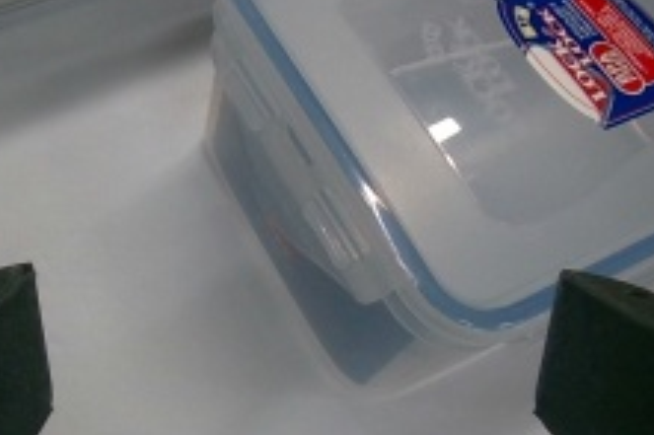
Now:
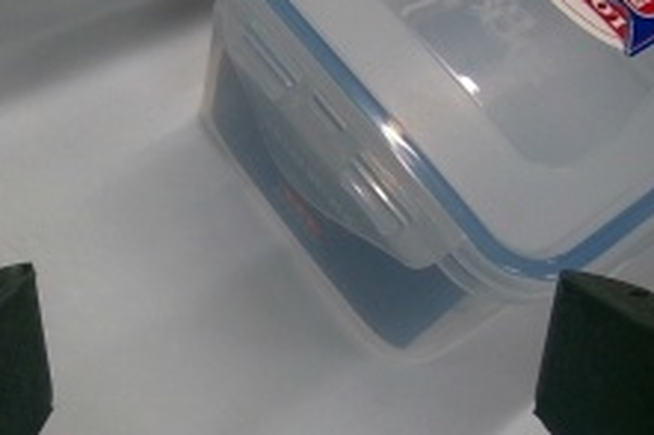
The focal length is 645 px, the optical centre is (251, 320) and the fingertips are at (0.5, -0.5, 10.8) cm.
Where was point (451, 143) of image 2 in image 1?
[411, 188]
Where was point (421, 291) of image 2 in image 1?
[380, 328]
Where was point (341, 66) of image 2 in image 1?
[317, 105]
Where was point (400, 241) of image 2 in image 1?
[352, 274]
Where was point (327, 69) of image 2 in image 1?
[303, 107]
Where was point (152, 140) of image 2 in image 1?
[157, 165]
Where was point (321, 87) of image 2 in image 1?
[296, 123]
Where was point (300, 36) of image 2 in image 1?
[288, 78]
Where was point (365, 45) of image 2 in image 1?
[345, 92]
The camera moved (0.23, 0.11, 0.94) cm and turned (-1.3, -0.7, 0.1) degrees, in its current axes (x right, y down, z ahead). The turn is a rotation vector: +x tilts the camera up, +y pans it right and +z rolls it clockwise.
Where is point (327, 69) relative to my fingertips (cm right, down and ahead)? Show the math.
Same point in image 1: (303, 107)
Lens distortion: small
Corrected for the turn = (303, 107) rotated by (1.3, 0.7, -0.1) degrees = (311, 90)
Parallax in y = 90 - 69 = 21 px
Pixels from centre = 90 - 320 = -230 px
Depth = (focal length × move down - pixels from centre × move ahead) / parallax = (645 × 0.11 - (-230) × 0.94) / 21 = (70.95 - (-216.2)) / 21 = 287.15 / 21 = 13.7 cm
Right of the camera = (x - centre x) × depth / focal length = (327 - 251) × 13.7 / 645 = 1.6 cm
Down from the camera = (y - centre y) × depth / focal length = (69 - 320) × 13.7 / 645 = -5.3 cm
From the fingertips = (right, down, depth) - fingertips = (1.6, -5.3, 13.7) - (0.5, -0.5, 10.8) = (1.1, -4.8, 2.9) cm
Between the fingers? no
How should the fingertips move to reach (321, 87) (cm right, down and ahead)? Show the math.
Same point in image 1: (296, 123)
Lens distortion: small
Corrected for the turn = (296, 123) rotated by (1.3, 0.7, -0.1) degrees = (304, 107)
Parallax in y = 107 - 87 = 20 px
Pixels from centre = 107 - 320 = -213 px
Depth = (focal length × move down - pixels from centre × move ahead) / parallax = (645 × 0.11 - (-213) × 0.94) / 20 = (70.95 - (-200.22)) / 20 = 271.17 / 20 = 13.6 cm
Right of the camera = (x - centre x) × depth / focal length = (321 - 251) × 13.6 / 645 = 1.5 cm
Down from the camera = (y - centre y) × depth / focal length = (87 - 320) × 13.6 / 645 = -4.9 cm
From the fingertips = (right, down, depth) - fingertips = (1.5, -4.9, 13.6) - (0.5, -0.5, 10.8) = (1.0, -4.4, 2.8) cm
Between the fingers? no
